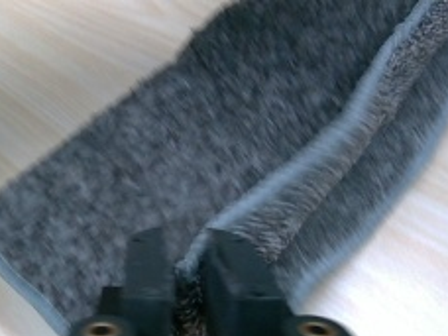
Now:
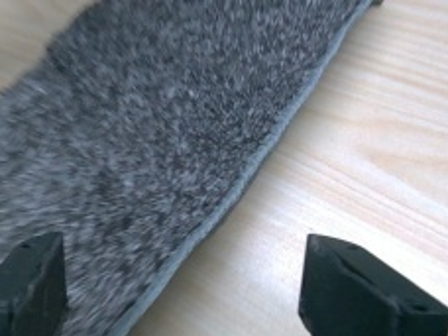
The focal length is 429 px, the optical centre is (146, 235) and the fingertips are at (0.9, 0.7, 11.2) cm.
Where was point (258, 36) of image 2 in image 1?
[397, 50]
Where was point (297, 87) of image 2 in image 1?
[444, 105]
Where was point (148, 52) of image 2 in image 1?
[287, 56]
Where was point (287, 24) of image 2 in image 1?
[428, 40]
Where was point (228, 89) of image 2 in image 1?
[370, 102]
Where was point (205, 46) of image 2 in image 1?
[348, 55]
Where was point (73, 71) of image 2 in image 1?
[214, 69]
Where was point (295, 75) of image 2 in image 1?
[440, 92]
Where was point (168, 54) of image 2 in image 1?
[310, 60]
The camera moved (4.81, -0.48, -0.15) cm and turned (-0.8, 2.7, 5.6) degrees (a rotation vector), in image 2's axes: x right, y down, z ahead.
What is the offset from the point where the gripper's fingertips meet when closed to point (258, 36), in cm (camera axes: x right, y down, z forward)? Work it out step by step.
Same point in image 1: (397, 50)
Lens distortion: small
Without the rotation = (397, 50) rotated by (0.8, -2.7, -5.6) degrees = (353, 25)
Shift in x = 353 - 258 = 95 px
Pixels from centre = 353 - 146 = 207 px
Depth = (focal length * move right - pixels from centre * move ahead) / shift = (429 * 4.81 - 207 * (-0.15)) / 95 = (2063.49 - (-31.05)) / 95 = 2094.54 / 95 = 22.0 cm
Right of the camera = (x - centre x) * depth / focal length = (258 - 146) * 22.0 / 429 = 5.7 cm
Down from the camera = (y - centre y) * depth / focal length = (36 - 235) * 22.0 / 429 = -10.2 cm
From the fingertips = (right, down, depth) - fingertips = (5.7, -10.2, 22.0) - (0.9, 0.7, 11.2) = (4.8, -10.9, 10.8) cm
If I closed now, would that point be between the fingertips? no
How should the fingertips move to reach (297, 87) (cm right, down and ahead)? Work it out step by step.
Same point in image 1: (444, 105)
Lens distortion: small
Without the rotation = (444, 105) rotated by (0.8, -2.7, -5.6) degrees = (402, 76)
Shift in x = 402 - 297 = 105 px
Pixels from centre = 402 - 146 = 256 px
Depth = (focal length * move right - pixels from centre * move ahead) / shift = (429 * 4.81 - 256 * (-0.15)) / 105 = (2063.49 - (-38.4)) / 105 = 2101.89 / 105 = 20.0 cm
Right of the camera = (x - centre x) * depth / focal length = (297 - 146) * 20.0 / 429 = 7.0 cm
Down from the camera = (y - centre y) * depth / focal length = (87 - 235) * 20.0 / 429 = -6.9 cm
From the fingertips = (right, down, depth) - fingertips = (7.0, -6.9, 20.0) - (0.9, 0.7, 11.2) = (6.1, -7.6, 8.8) cm
If I closed now, would that point be between the fingertips? no
